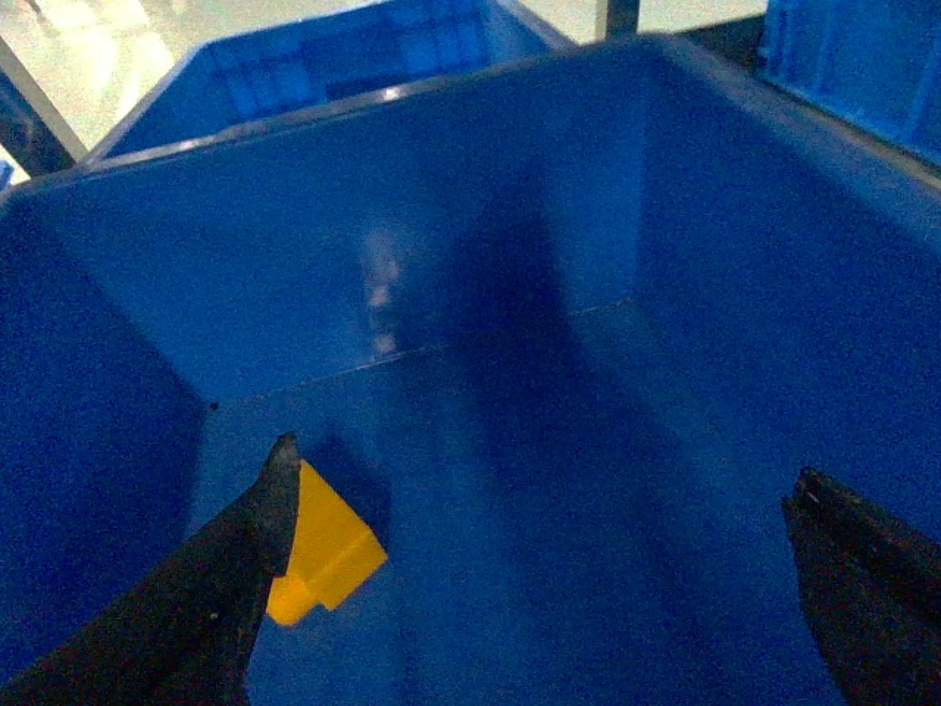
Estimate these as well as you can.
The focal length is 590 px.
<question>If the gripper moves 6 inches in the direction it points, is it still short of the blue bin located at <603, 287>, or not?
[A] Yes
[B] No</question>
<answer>[A] Yes</answer>
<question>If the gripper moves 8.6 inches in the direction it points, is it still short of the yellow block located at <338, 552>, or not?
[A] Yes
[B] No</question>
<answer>[B] No</answer>
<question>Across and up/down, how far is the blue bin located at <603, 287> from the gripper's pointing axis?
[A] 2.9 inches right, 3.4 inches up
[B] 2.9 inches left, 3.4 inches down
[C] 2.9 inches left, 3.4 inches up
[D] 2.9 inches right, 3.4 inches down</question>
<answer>[D] 2.9 inches right, 3.4 inches down</answer>
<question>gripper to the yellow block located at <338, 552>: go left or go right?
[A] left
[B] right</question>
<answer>[A] left</answer>
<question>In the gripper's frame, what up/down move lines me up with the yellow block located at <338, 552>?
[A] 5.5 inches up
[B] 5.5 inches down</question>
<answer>[B] 5.5 inches down</answer>
